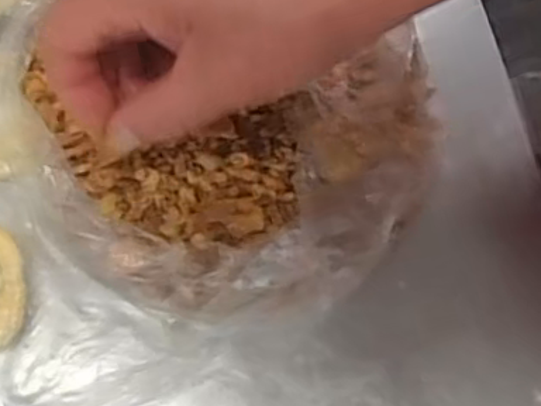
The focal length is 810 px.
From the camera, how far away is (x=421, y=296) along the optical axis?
39.4 centimetres

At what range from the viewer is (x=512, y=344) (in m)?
0.39

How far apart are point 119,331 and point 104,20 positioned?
149 millimetres

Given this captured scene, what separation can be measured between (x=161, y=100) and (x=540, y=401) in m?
0.22

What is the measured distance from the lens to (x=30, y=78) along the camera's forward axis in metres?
0.38

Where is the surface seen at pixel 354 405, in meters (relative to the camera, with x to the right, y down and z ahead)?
(0.037, 0.090, 0.373)

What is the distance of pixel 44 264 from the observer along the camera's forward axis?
1.184ft

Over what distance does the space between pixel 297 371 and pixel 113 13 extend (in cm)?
18.4

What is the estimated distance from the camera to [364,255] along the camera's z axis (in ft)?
1.17

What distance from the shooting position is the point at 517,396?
38.2cm

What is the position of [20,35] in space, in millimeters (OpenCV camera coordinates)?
(-120, -80, 373)

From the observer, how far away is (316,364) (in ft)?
1.23

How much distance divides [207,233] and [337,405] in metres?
0.10

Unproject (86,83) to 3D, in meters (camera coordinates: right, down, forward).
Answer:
(-0.072, -0.047, 0.308)

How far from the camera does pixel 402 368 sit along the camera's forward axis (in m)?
0.38

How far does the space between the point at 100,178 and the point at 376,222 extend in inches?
4.87

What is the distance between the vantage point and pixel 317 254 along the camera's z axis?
35.6cm
